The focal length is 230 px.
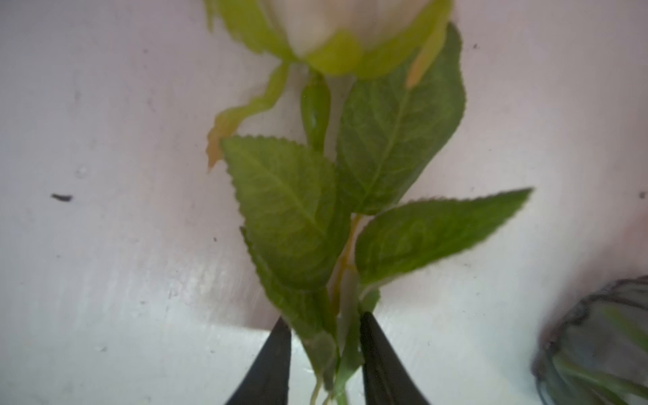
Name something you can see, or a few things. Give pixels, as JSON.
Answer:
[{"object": "leaves", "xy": [291, 210]}]

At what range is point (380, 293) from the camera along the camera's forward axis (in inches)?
3.94

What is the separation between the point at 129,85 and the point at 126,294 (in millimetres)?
69

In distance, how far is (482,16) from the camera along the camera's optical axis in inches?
3.12

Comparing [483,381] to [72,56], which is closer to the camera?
[72,56]

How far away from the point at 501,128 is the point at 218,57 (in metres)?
0.105

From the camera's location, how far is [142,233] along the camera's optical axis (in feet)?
0.263

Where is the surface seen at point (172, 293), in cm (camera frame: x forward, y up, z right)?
(8.7, -3.4, -5.9)

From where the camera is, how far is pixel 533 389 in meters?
0.128

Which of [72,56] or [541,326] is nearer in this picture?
[72,56]

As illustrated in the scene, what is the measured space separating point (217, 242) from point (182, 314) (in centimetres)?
3.2

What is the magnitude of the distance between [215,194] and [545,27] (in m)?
0.133

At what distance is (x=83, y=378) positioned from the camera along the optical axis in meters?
0.089

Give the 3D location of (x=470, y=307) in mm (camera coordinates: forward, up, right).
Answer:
(108, -48, 69)

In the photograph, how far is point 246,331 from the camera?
96 millimetres

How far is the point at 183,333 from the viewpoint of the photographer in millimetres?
91

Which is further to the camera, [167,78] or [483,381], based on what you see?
[483,381]

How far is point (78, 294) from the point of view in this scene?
8.2 centimetres
